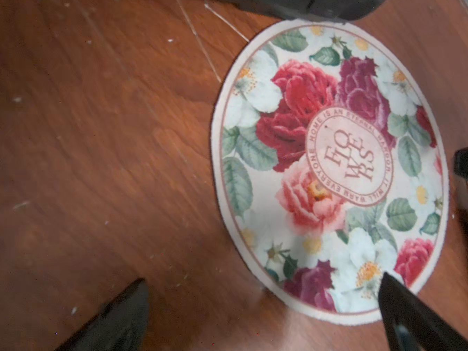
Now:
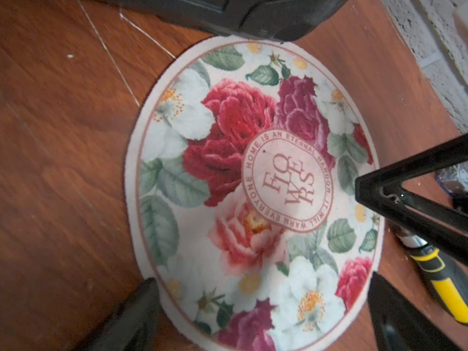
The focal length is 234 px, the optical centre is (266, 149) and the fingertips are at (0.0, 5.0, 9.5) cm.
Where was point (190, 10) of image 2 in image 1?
out of view
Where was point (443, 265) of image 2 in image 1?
out of view
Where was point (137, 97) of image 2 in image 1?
[219, 75]
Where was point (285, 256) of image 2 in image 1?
[345, 226]
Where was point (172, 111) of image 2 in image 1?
[247, 87]
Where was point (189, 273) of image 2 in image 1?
[260, 226]
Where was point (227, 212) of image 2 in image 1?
[292, 178]
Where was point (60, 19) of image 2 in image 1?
[162, 11]
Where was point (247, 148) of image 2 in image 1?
[310, 123]
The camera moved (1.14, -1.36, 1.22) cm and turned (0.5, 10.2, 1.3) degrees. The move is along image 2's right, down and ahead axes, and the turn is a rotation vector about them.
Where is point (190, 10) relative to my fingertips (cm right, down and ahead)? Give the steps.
In image 1: out of view, so can't triangulate
Depth by eye ≈ 11.7 cm
Right of the camera ≈ -3.8 cm
Down from the camera ≈ -6.5 cm
From the fingertips = (right, down, depth) − fingertips = (-3.8, -6.5, 11.7) − (0.0, 5.0, 9.5) = (-3.8, -11.5, 2.2) cm
Between the fingers? no
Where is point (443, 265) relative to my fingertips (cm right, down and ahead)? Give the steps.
In image 1: out of view, so can't triangulate
Depth by eye ≈ 17.2 cm
Right of the camera ≈ 13.1 cm
Down from the camera ≈ 8.0 cm
From the fingertips = (right, down, depth) − fingertips = (13.1, 8.0, 17.2) − (0.0, 5.0, 9.5) = (13.1, 3.0, 7.7) cm
Between the fingers? no
